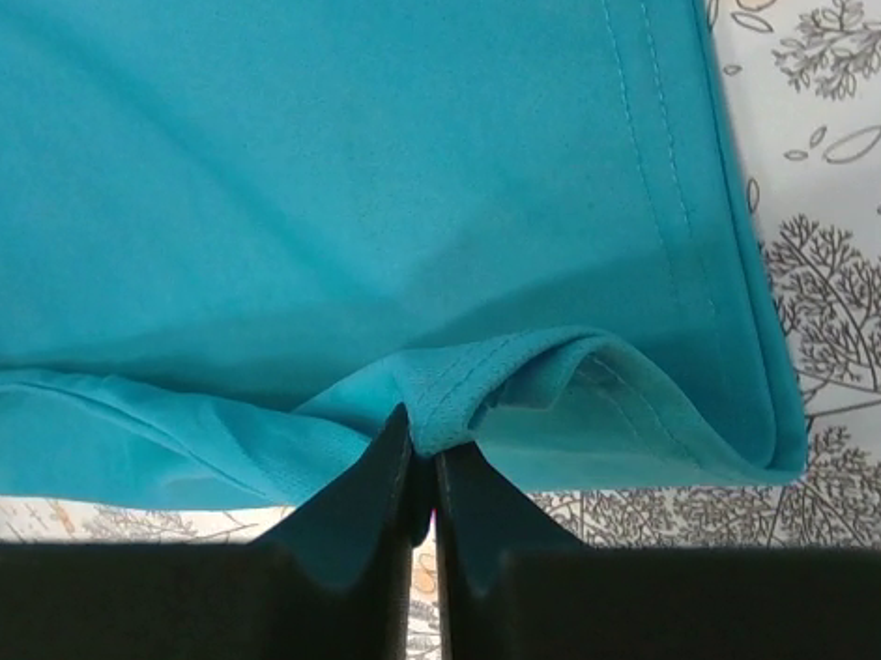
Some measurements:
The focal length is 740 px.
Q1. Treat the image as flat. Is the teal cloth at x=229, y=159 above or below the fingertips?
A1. The teal cloth at x=229, y=159 appears above the fingertips in the image.

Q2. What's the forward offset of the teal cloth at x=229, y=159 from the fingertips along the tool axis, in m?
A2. Roughly 0.101 meters ahead of the tips.

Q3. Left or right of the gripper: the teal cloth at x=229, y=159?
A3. I'd say left.

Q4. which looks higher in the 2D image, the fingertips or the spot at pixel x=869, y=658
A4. The fingertips are higher in the 2D image.

